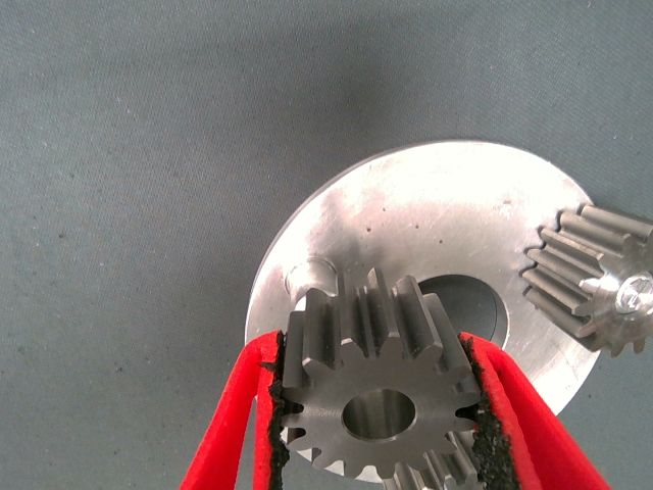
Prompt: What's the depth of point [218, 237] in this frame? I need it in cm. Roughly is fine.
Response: 13 centimeters

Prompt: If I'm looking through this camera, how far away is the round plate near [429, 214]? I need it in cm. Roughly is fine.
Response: 13 centimeters

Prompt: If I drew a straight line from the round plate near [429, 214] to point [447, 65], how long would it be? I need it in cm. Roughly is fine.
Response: 5 centimeters

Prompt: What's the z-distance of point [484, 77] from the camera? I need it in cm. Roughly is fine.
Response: 12 centimeters

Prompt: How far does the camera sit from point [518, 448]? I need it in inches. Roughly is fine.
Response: 3 inches

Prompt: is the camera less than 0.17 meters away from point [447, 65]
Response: yes

